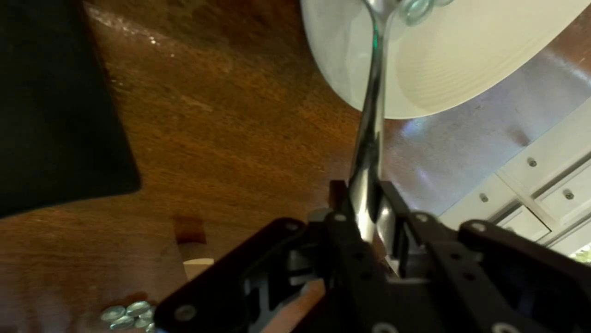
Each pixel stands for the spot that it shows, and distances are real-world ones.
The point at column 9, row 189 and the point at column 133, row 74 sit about 70 millimeters from each other.
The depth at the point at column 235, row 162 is 231 millimeters.
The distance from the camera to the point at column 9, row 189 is 141 millimeters.
